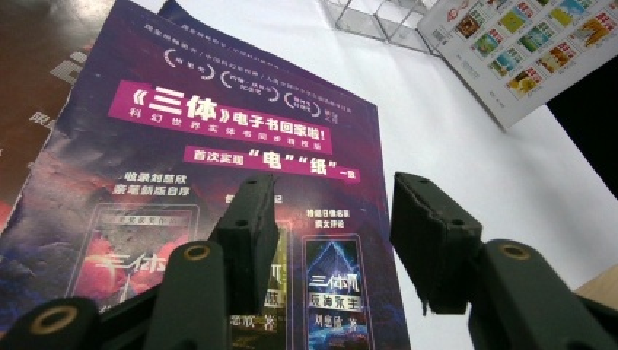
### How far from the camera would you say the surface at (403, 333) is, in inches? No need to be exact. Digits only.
7

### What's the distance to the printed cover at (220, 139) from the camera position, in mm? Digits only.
171

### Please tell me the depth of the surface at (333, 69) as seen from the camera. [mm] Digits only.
299

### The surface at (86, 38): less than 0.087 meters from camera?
No

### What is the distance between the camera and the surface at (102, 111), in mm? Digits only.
144

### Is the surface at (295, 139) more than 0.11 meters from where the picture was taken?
Yes

